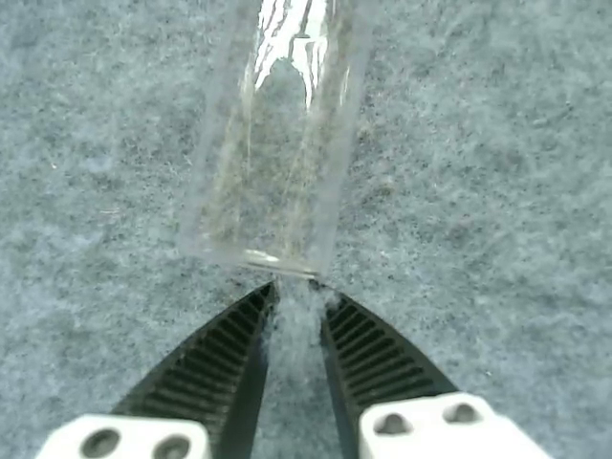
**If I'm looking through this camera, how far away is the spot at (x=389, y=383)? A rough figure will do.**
roughly 0.09 m

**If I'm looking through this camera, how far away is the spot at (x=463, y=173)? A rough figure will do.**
roughly 0.13 m

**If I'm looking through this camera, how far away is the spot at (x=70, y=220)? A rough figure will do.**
roughly 0.14 m

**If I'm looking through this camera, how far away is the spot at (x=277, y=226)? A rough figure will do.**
roughly 0.14 m

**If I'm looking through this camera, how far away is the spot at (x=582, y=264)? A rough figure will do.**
roughly 0.13 m

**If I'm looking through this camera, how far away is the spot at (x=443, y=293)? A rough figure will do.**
roughly 0.13 m

